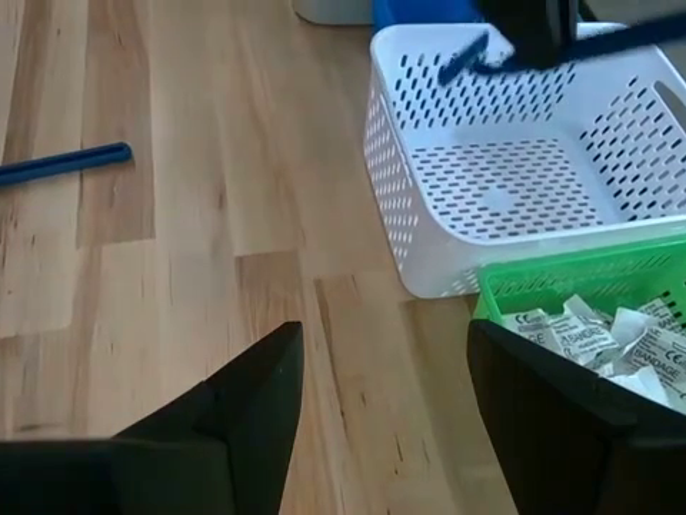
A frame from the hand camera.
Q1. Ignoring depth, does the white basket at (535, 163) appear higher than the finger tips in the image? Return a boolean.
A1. True

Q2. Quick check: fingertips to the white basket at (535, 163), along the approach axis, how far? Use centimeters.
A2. Roughly 25.3 cm

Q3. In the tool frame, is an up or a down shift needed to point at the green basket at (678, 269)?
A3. Down

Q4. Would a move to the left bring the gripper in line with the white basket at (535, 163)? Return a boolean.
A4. False

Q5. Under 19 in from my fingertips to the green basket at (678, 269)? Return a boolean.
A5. True

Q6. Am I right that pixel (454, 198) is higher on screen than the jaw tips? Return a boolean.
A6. True

